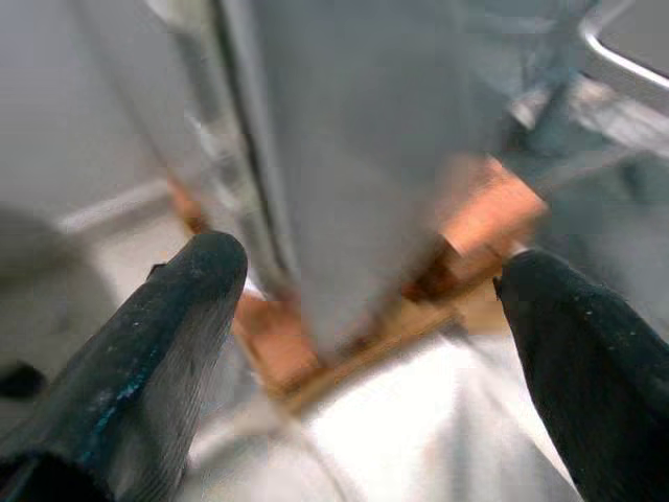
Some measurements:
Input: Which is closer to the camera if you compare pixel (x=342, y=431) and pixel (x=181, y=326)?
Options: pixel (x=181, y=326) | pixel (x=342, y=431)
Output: pixel (x=181, y=326)
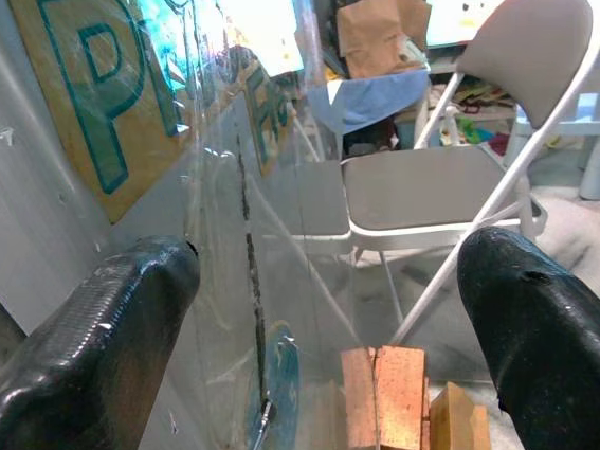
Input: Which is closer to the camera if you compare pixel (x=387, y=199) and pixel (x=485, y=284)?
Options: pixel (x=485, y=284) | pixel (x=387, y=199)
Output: pixel (x=485, y=284)
